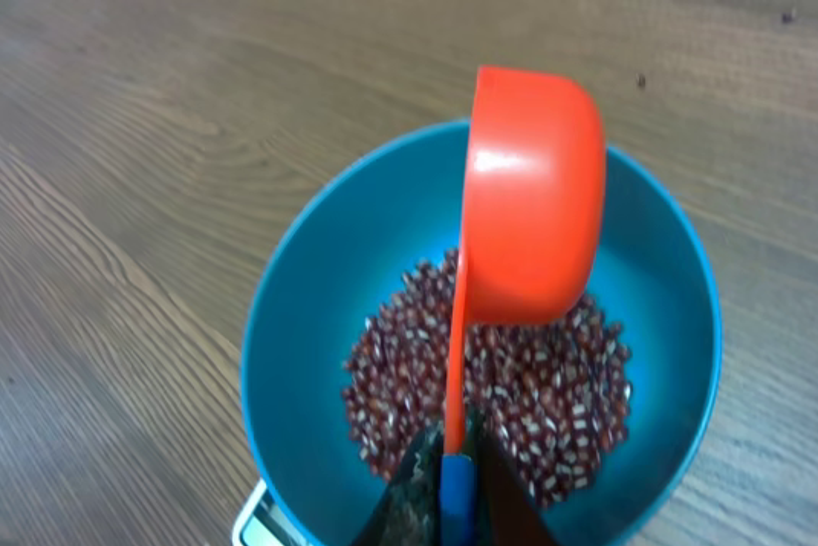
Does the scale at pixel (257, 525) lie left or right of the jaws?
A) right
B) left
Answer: B
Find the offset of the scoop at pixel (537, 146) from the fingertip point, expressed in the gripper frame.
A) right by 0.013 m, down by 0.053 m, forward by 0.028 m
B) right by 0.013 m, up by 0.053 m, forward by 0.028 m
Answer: B
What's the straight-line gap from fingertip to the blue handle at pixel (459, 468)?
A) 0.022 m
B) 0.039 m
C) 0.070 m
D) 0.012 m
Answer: A
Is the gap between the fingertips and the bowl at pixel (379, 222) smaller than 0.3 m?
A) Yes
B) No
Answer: A
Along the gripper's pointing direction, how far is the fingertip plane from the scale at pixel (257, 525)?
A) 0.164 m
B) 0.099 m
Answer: B
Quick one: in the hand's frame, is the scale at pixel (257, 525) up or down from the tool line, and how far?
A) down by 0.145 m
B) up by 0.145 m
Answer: A
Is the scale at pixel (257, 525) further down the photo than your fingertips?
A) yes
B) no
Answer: A
